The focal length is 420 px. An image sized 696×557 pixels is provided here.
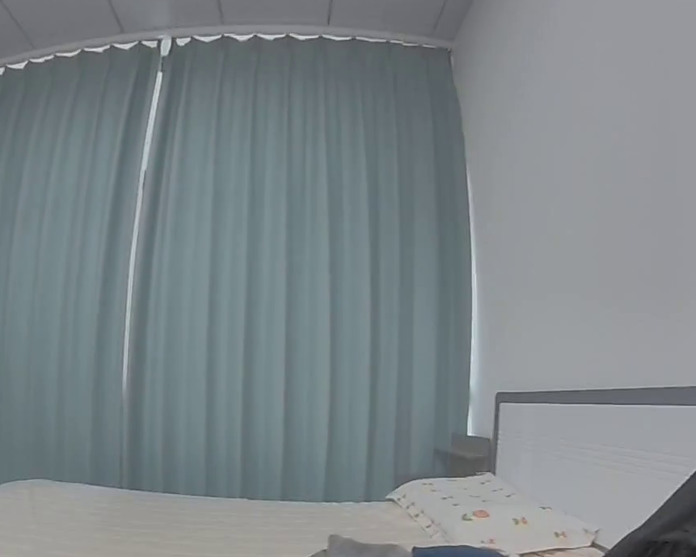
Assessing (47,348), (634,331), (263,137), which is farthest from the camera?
(263,137)

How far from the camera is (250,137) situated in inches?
86.93

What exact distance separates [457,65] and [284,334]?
1.881 m

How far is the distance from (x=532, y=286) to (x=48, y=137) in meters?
2.573

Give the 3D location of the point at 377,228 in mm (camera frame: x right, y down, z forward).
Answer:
(147, -253, 2171)

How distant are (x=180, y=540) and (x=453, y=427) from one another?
1.448 meters

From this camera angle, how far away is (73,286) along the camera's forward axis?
6.083ft

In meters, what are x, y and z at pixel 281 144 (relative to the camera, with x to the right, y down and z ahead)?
(-0.330, -0.714, 2.221)

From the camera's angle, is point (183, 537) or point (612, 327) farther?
point (612, 327)

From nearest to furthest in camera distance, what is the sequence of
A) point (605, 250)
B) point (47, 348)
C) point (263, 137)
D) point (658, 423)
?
point (658, 423) → point (605, 250) → point (47, 348) → point (263, 137)

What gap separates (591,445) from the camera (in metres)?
1.079

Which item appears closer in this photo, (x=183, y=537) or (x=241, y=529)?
(x=183, y=537)

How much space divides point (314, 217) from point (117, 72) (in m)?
1.505

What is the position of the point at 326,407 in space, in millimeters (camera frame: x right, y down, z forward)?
(-94, 591, 1887)

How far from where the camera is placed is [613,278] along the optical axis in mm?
1150

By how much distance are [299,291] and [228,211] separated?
54.3 cm

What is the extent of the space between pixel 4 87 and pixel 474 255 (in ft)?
9.850

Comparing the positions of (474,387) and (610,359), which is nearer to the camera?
(610,359)

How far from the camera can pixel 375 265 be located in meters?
2.117

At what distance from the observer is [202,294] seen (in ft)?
6.366

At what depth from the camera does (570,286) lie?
1.356 meters

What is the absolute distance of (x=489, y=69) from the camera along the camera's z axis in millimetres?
2055

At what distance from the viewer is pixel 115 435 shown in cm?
168.4
